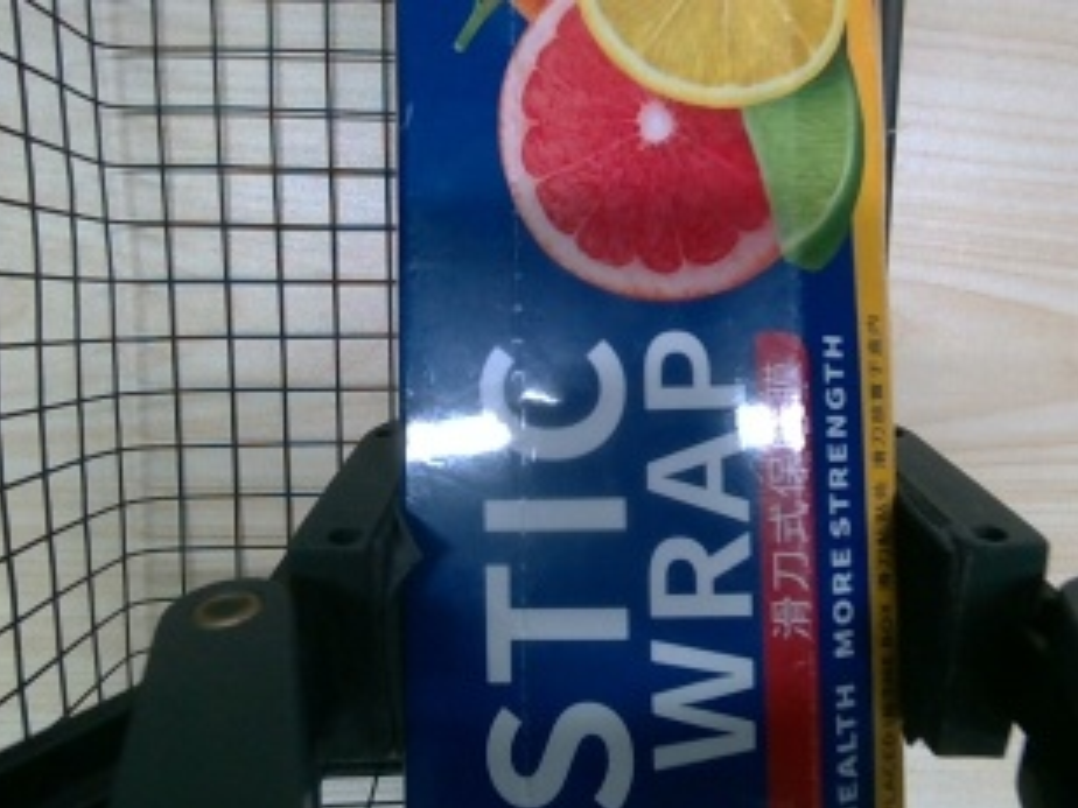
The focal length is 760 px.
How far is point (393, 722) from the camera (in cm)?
7.4
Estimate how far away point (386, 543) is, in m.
0.071
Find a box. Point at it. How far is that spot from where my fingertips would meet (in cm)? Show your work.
Where the fingertips would meet: pixel (625, 470), depth ≈ 11.4 cm
Box: pixel (645, 327), depth ≈ 7.5 cm
Forward = object depth - fingertip depth = 7.5 - 11.4 = -3.9 cm
Right of the fingertips ≈ -0.1 cm
Down from the fingertips ≈ -1.7 cm
Total distance = √(forward² + right² + down²) = √((-3.9)² + (-0.1)² + (-1.7)²) = 4.3 cm
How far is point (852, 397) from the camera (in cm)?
7.5
